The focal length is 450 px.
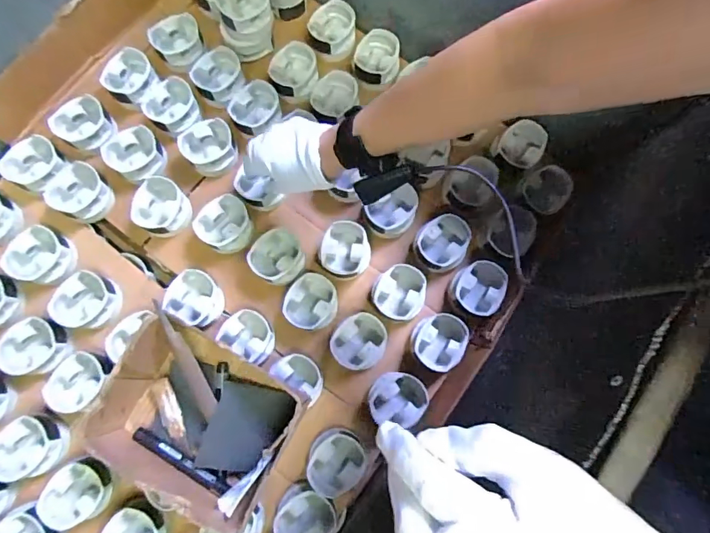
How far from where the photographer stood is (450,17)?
638 millimetres

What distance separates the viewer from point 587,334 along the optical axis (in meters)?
0.587

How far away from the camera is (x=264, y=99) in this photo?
27.29 inches

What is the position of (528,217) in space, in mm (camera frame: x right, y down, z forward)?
(246, -70, 645)

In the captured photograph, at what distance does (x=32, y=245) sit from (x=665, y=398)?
72.2cm

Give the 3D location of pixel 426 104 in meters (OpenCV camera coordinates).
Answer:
(0.062, -0.141, 0.396)

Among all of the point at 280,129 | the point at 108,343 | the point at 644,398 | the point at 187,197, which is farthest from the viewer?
the point at 187,197

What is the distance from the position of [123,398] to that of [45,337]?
176 millimetres

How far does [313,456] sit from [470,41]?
501mm

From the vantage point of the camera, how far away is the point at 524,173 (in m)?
0.664

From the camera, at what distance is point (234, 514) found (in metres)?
0.493

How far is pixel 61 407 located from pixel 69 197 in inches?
11.29

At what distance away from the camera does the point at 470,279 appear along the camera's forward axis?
63.4 cm

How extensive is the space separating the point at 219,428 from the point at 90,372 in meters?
0.213

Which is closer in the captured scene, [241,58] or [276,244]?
[276,244]

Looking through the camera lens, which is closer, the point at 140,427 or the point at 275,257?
the point at 140,427

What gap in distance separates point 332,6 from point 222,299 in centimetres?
48.2

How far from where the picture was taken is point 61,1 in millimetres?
620

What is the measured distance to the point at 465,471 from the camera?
0.231m

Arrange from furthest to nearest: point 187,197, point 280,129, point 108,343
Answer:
point 187,197
point 108,343
point 280,129

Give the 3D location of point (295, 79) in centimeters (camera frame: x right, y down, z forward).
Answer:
(-9.2, -28.8, 69.8)

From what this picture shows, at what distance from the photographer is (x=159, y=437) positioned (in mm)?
552

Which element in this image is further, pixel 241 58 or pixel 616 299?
pixel 241 58
